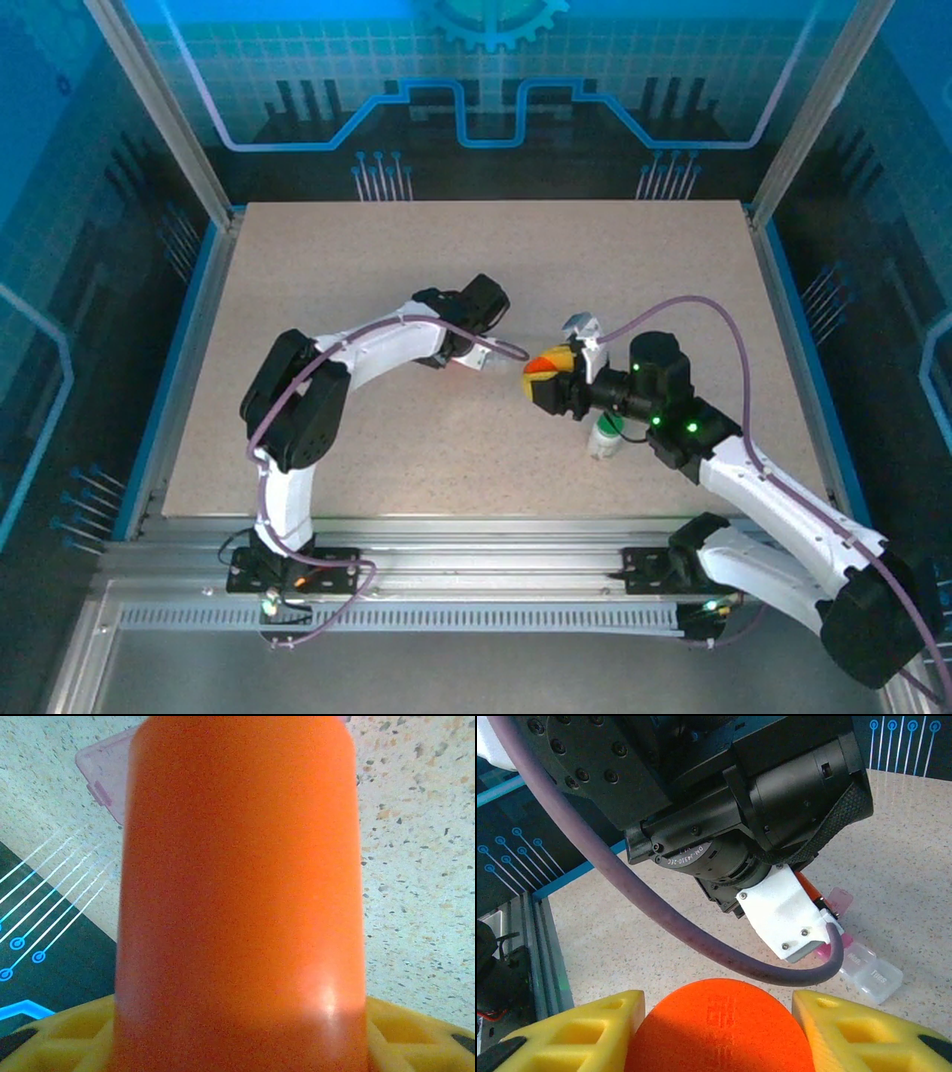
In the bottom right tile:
What's the camera's distance to the pill box located at (865, 966)? Roughly is fine.
30 centimetres
From this vantage point, how far off is pixel (642, 919)? Roughly is fine.
48 centimetres
Quick one: pixel (797, 904) or pixel (890, 836), which is farther out from the camera?
pixel (890, 836)
